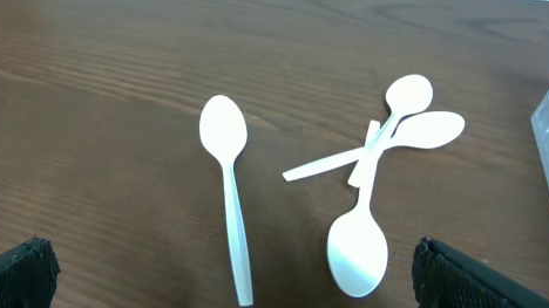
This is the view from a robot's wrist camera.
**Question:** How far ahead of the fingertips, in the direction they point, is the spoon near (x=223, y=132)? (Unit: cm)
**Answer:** About 20.0 centimeters

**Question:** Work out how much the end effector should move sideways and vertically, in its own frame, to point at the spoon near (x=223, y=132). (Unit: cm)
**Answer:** Left 0.5 centimeters; down 6.6 centimeters

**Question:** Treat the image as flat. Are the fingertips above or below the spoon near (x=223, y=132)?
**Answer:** Below

